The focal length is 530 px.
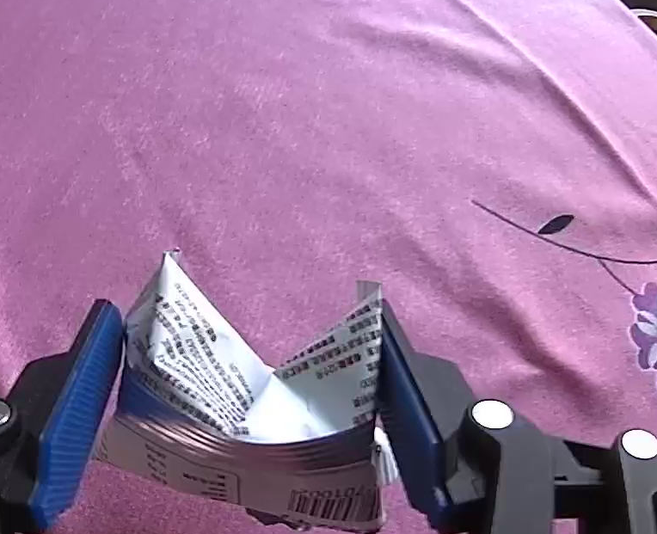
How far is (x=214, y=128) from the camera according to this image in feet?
0.642

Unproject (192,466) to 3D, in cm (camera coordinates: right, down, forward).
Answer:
(-2.6, 4.1, 9.9)

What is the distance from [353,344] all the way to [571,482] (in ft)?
0.163

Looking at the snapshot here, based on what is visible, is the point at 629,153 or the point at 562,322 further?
the point at 629,153

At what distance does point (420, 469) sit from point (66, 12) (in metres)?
0.252

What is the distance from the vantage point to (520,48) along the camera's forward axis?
251 millimetres

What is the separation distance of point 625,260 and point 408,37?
0.145 meters

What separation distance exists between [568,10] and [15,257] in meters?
0.330

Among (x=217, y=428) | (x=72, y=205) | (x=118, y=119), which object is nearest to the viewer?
(x=217, y=428)

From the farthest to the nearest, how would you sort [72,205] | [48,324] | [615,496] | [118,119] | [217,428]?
[118,119] > [72,205] > [48,324] > [217,428] > [615,496]

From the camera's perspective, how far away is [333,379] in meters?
0.100

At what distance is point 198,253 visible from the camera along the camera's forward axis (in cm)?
17.1

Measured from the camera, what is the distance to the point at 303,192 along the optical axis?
18.8cm

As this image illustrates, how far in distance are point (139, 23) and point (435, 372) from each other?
0.211 metres

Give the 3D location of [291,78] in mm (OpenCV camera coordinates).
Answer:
(-15, -79, 214)

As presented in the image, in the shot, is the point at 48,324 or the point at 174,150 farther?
the point at 174,150

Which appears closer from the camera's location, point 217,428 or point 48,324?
point 217,428

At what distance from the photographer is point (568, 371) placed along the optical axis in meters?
0.171

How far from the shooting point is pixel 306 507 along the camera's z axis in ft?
0.320

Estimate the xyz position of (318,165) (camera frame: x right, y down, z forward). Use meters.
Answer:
(-0.003, -0.038, 0.195)

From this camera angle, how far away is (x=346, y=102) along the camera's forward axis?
21.3 centimetres

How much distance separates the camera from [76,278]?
0.519 feet
